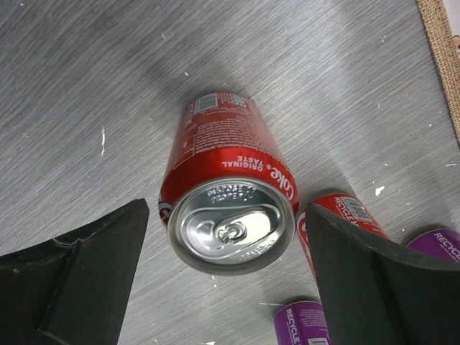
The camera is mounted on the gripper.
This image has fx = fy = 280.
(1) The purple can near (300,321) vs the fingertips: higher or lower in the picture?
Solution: Lower
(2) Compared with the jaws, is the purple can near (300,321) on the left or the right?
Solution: Right
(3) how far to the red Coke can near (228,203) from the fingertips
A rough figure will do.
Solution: Roughly 4 centimeters
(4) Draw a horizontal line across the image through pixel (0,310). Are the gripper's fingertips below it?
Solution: No
